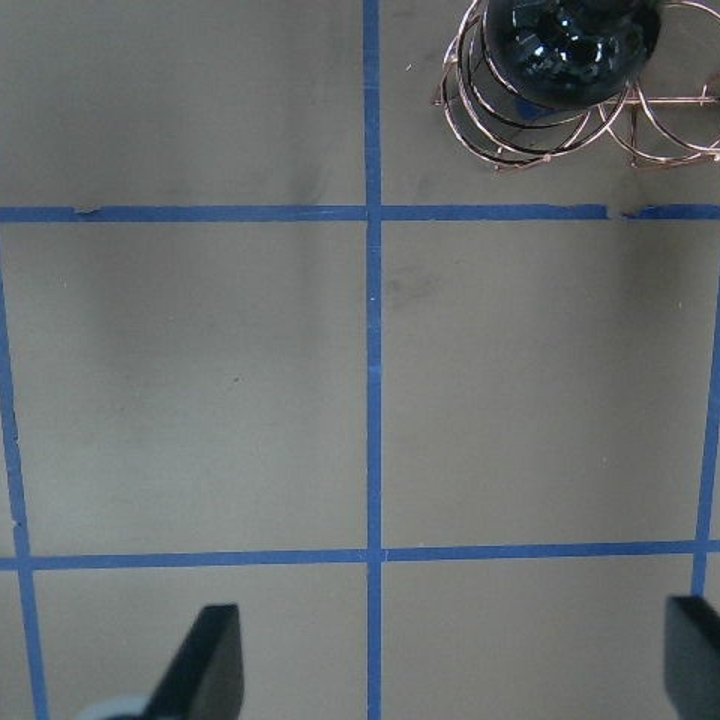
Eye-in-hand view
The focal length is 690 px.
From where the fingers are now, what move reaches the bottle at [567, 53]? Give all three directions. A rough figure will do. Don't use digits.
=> Right five centimetres, up seventeen centimetres and forward twelve centimetres
